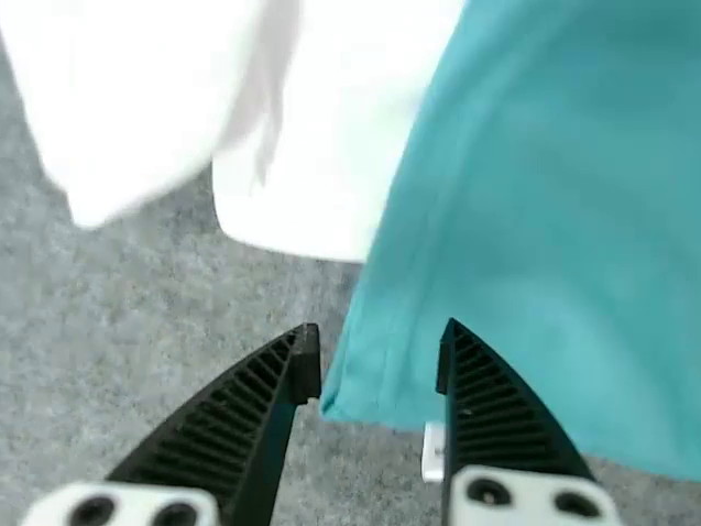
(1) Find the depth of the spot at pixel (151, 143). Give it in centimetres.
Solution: 11.4
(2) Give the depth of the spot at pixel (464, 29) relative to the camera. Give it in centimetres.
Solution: 12.2
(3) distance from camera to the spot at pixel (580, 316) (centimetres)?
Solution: 15.5
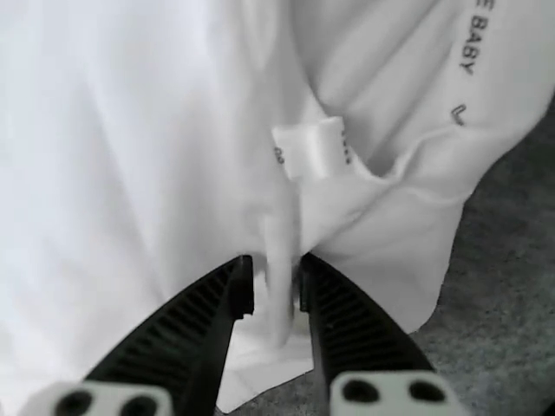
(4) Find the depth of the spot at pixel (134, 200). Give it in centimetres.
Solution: 12.8
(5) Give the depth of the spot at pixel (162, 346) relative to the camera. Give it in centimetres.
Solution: 9.0
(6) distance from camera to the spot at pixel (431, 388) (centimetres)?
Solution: 7.7
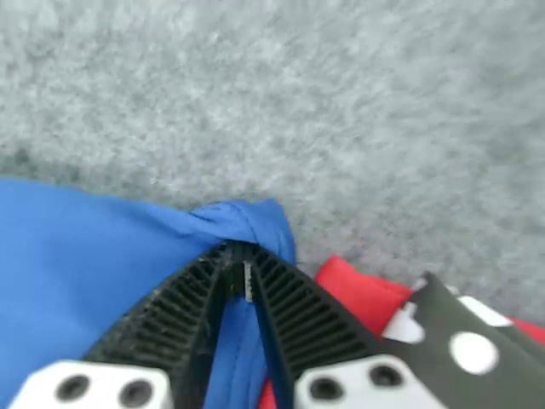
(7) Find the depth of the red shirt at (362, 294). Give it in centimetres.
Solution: 11.9
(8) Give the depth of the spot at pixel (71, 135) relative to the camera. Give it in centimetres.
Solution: 11.8
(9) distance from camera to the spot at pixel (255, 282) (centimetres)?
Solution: 11.4
